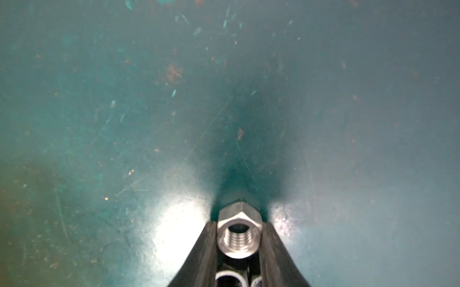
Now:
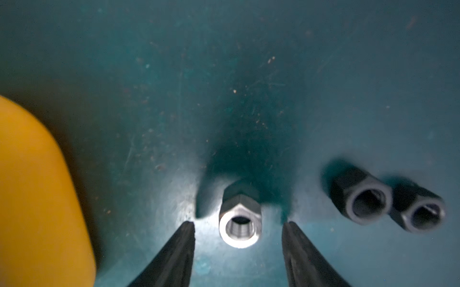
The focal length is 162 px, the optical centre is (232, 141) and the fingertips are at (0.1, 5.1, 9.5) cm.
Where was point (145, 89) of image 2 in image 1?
[26, 204]
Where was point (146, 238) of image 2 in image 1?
out of view
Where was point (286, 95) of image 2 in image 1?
[151, 197]
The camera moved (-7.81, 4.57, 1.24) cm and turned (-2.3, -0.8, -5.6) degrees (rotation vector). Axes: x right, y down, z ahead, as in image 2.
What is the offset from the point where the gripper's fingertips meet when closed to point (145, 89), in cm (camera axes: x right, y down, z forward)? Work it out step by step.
Same point in image 1: (26, 204)
Lens distortion: small
Corrected for the turn = (26, 204) rotated by (2.3, 0.8, 5.6) degrees = (30, 176)
Disparity in x = 30 - 145 = -115 px
Pixels from centre = 30 - 232 = -202 px
Depth = (focal length * move right - pixels from centre * move ahead) / disparity = (162 * (-7.81) - (-202) * 1.24) / (-115) = (-1265.22 - (-250.48)) / (-115) = -1014.74 / (-115) = 8.8 cm
Right of the camera: about -4.8 cm
Down from the camera: about -2.6 cm
From the fingertips = (right, down, depth) - fingertips = (-4.8, -2.6, 8.8) - (0.1, 5.1, 9.5) = (-4.9, -7.7, -0.7) cm
Between the fingers? no
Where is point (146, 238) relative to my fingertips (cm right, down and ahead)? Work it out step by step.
Same point in image 1: out of view, so can't triangulate
Depth by eye: about 11.1 cm
Right of the camera: about -5.9 cm
Down from the camera: about 6.3 cm
From the fingertips = (right, down, depth) - fingertips = (-5.9, 6.3, 11.1) - (0.1, 5.1, 9.5) = (-6.0, 1.2, 1.6) cm
Between the fingers? no
